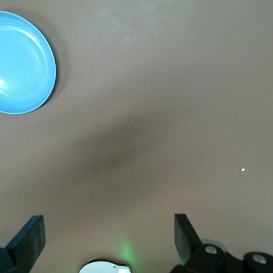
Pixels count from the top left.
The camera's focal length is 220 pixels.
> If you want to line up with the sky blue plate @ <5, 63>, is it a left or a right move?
I'm going with left.
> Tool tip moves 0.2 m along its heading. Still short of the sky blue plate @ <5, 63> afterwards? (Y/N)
Y
